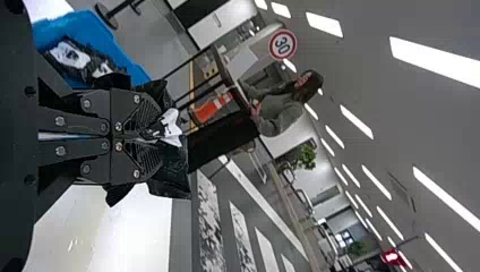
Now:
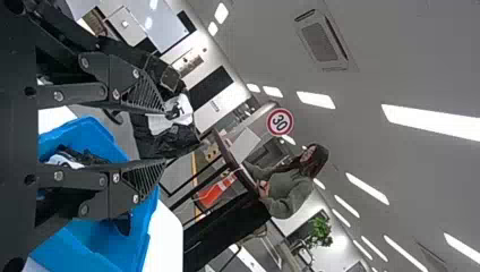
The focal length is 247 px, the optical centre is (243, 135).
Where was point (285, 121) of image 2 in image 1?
[288, 45]
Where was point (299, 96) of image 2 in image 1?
[307, 19]
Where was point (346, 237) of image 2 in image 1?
[329, 164]
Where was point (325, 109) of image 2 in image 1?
[331, 36]
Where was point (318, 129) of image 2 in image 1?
[321, 58]
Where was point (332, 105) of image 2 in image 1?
[339, 33]
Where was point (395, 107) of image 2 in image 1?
[401, 40]
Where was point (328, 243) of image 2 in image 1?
[311, 167]
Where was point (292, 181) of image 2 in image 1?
[283, 104]
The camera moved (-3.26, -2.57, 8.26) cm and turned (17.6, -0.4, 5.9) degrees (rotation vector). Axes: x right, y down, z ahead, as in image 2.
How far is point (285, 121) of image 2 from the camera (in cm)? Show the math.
Match in image 1: (288, 45)
Lens distortion: small
Corrected for the turn = (288, 45) rotated by (-17.6, 0.4, -5.9) degrees = (282, 120)
Disparity in x = 282 - 285 = -3 px, too small to triangulate
Estimated depth ≈ 382.5 cm
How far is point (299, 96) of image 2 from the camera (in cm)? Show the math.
Match in image 1: (307, 19)
Lens distortion: small
Corrected for the turn = (307, 19) rotated by (-17.6, 0.4, -5.9) degrees = (296, 97)
Disparity in x = 296 - 299 = -3 px, too small to triangulate
Estimated depth ≈ 484.0 cm
